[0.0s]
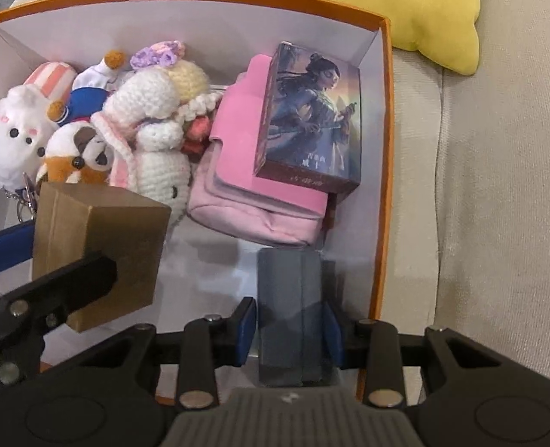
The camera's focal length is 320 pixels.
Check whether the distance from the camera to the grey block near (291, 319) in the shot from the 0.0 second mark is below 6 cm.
No.
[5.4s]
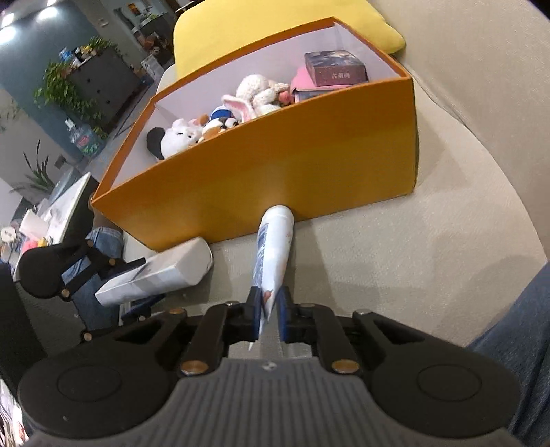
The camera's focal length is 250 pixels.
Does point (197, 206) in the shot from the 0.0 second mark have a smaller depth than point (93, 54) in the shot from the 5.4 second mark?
Yes.
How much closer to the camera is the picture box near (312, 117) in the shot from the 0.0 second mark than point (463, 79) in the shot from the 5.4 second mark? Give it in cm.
3.6 cm.
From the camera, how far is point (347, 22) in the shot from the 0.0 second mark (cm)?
~15.1 cm.
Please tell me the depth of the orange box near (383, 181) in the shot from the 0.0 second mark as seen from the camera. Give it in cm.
~13.7 cm.
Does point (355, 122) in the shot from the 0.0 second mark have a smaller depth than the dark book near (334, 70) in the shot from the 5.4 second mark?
Yes.
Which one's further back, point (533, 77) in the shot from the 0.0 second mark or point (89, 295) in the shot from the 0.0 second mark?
Point (533, 77) in the shot from the 0.0 second mark.
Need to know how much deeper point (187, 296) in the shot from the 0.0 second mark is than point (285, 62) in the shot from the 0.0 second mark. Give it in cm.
~5.3 cm.
